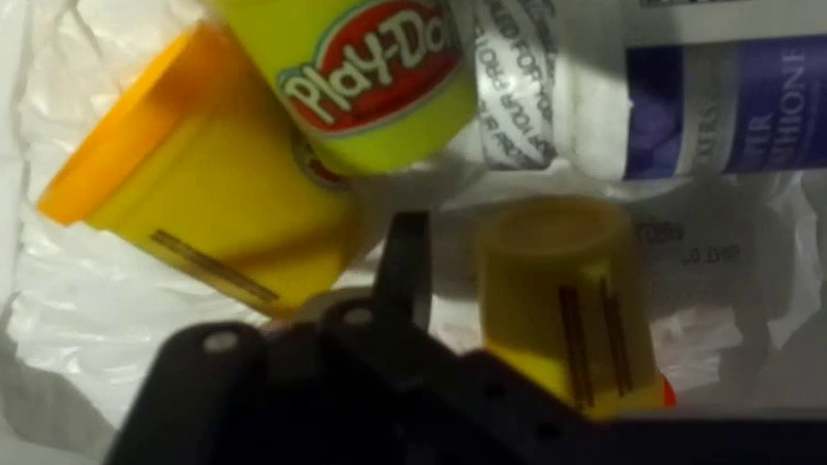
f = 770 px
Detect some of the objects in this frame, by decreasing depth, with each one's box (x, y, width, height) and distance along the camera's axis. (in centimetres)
1. yellow Play-Doh container: [475, 197, 198, 222], 16.5 cm
2. yellow Play-Doh container: [38, 23, 322, 293], 15.0 cm

